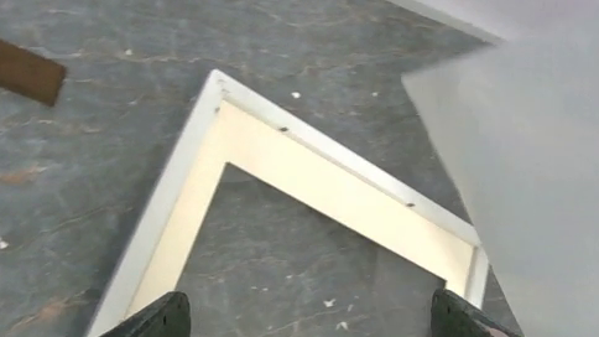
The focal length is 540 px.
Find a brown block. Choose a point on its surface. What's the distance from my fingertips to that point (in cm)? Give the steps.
Where the fingertips would meet: at (308, 304), depth: about 14.9 cm
Brown block: at (3, 65), depth: about 38.1 cm
Ahead = object depth - fingertip depth = 38.1 - 14.9 = 23.2 cm
Right of the fingertips: about -22.2 cm
Down from the fingertips: about -14.2 cm
Total distance = sqrt(ahead^2 + right^2 + down^2) = sqrt(23.2^2 + (-22.2)^2 + (-14.2)^2) = 35.1 cm
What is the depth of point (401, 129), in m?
0.580
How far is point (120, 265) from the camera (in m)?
0.383
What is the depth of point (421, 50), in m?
0.622
